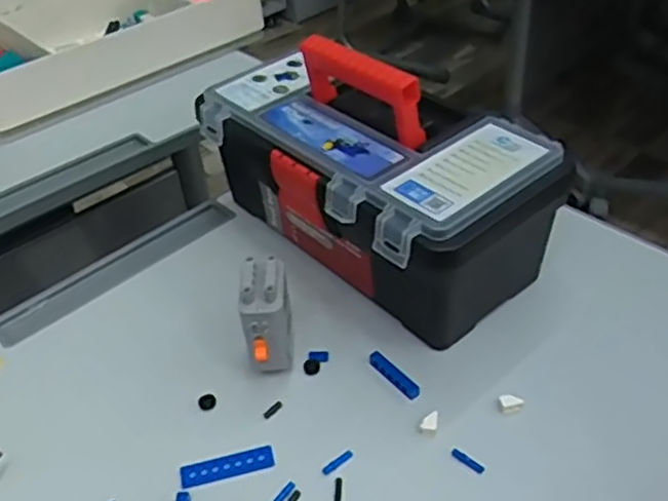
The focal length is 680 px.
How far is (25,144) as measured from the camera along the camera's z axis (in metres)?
0.920

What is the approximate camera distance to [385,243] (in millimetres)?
481

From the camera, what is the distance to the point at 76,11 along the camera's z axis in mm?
1059

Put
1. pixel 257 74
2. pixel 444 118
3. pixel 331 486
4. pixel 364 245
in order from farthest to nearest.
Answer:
pixel 257 74, pixel 444 118, pixel 364 245, pixel 331 486

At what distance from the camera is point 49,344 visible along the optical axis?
1.876ft

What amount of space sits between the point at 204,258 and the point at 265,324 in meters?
0.167

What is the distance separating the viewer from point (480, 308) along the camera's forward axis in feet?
1.939

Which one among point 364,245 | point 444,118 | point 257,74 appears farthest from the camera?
point 257,74

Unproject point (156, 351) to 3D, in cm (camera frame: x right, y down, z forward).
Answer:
(-14.6, 8.3, 56.4)

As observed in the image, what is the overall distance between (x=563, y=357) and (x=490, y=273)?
10.2cm

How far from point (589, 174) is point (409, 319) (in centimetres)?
114.0

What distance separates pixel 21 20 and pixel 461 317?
876 millimetres

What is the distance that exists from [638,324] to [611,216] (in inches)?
43.09

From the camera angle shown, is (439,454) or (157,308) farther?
(157,308)

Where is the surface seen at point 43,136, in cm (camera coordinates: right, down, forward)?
(-39.3, -15.5, 92.6)

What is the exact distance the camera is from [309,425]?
0.496m

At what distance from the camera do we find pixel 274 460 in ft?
1.552

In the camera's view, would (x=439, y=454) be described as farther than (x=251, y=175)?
No

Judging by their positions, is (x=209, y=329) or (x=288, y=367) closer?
(x=288, y=367)

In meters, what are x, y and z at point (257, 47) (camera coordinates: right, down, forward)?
(-0.282, -0.744, 2.511)

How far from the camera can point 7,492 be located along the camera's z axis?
465 mm

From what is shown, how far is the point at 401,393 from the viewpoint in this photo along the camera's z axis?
0.517 metres

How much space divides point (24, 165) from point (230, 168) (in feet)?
1.384
